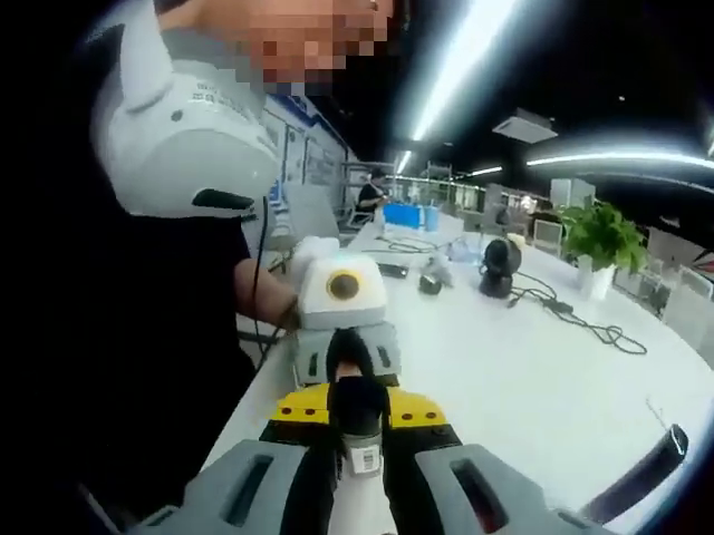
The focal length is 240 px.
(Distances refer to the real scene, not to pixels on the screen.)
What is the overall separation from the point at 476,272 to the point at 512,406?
1.718 feet

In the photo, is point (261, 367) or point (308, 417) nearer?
point (308, 417)

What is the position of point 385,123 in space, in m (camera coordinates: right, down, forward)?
(0.349, -3.017, 4.039)

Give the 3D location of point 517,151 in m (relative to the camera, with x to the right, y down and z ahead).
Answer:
(3.135, -2.588, 3.759)

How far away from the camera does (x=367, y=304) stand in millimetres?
187

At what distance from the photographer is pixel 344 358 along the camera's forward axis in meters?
0.183

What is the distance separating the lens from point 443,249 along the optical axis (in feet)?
3.047

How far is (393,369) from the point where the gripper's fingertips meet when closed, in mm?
26

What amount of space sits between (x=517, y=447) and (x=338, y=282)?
23.6cm

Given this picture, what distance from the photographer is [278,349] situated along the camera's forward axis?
289 mm

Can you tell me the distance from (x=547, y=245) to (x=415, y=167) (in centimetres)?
355.4

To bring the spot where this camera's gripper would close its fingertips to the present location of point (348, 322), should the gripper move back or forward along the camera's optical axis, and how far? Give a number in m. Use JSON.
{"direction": "forward", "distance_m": 0.060}

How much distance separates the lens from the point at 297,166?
9.754ft

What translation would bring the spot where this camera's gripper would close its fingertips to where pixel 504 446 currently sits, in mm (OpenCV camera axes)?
(120, 110, 25)

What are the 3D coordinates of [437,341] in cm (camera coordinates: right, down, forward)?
(10.4, 10.1, 33.3)

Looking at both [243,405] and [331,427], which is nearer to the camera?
[331,427]

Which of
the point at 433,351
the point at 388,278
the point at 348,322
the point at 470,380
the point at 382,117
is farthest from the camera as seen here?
the point at 382,117

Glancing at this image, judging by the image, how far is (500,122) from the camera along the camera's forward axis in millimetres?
2774

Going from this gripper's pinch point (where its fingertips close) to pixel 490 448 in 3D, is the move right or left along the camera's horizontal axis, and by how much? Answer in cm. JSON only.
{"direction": "right", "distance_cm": 10.3}

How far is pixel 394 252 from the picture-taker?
2.752 ft

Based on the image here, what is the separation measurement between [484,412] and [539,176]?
5.311 meters

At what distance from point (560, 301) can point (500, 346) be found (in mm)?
356

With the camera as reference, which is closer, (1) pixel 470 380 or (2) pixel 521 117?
(1) pixel 470 380

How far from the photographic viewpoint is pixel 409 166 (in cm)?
516.2

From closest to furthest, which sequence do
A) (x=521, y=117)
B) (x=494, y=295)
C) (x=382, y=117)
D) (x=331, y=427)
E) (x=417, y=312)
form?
1. (x=331, y=427)
2. (x=417, y=312)
3. (x=494, y=295)
4. (x=521, y=117)
5. (x=382, y=117)

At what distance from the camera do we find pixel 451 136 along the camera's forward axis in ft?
13.713

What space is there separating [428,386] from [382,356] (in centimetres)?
12.5
